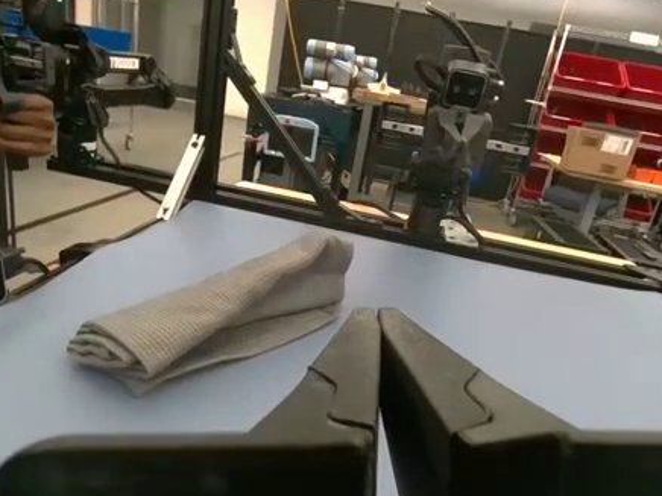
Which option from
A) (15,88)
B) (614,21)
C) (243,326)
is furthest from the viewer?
(614,21)

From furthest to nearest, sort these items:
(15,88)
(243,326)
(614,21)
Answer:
(614,21) > (15,88) > (243,326)

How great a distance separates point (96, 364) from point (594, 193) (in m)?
2.809

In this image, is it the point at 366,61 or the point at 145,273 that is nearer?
the point at 145,273

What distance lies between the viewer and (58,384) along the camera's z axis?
345 millimetres

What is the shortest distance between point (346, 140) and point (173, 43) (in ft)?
9.142

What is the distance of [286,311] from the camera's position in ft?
1.513

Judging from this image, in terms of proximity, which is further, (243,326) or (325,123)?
(325,123)

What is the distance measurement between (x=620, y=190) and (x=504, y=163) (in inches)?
84.77

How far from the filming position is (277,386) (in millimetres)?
386

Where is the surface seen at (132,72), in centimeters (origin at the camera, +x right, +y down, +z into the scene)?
(-31.6, -28.1, 77.3)

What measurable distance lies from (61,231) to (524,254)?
2.634 metres

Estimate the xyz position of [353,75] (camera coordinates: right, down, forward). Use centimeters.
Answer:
(10.9, -86.7, 245.1)

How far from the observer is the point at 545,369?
0.476m

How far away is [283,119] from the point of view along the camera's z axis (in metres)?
2.398

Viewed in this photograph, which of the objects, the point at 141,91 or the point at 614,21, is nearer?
the point at 141,91

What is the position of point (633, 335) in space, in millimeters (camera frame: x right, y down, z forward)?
(356, 103, 577)

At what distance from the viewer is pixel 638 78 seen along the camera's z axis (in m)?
3.284

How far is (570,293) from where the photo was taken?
670 mm

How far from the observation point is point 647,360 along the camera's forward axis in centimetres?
52.7

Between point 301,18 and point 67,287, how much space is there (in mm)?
3915

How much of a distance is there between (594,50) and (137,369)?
12.962 ft

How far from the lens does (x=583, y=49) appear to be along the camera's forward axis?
135.80 inches
